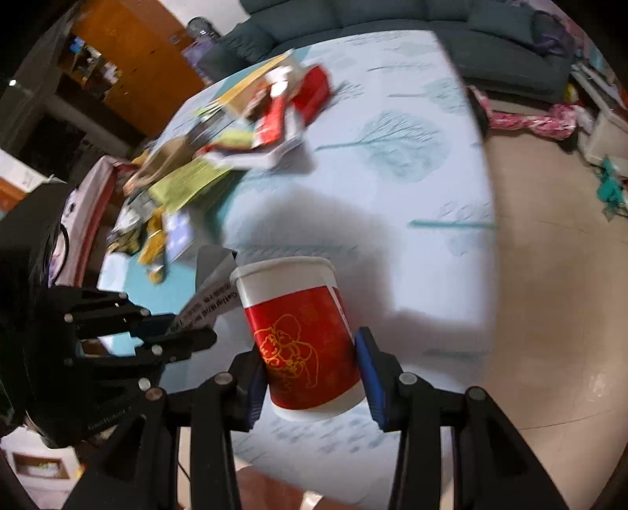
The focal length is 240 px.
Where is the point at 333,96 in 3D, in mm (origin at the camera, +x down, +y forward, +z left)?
(-219, 244, -24)

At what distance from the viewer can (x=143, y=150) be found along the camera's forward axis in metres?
2.435

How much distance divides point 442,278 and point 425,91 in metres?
0.221

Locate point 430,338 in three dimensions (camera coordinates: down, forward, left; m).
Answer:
(0.044, 0.139, -0.075)

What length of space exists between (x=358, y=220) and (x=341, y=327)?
105 millimetres

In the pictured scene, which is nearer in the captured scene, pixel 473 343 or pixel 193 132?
pixel 473 343

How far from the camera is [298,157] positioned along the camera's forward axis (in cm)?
22.9

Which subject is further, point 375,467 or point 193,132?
point 193,132

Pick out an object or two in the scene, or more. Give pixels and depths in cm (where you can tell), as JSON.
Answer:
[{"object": "wrapper", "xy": [208, 290], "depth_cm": 14.3}, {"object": "sofa", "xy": [491, 39]}]

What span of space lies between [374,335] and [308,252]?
0.082 meters

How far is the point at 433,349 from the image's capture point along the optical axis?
0.447 feet

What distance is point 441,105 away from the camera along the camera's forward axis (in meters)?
0.184

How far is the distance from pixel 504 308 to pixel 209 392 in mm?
176

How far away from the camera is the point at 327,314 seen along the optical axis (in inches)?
3.87

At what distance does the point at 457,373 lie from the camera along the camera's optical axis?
0.125 m

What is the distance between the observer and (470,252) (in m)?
0.143

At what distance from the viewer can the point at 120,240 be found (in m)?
0.279

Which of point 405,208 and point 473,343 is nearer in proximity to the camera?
point 473,343
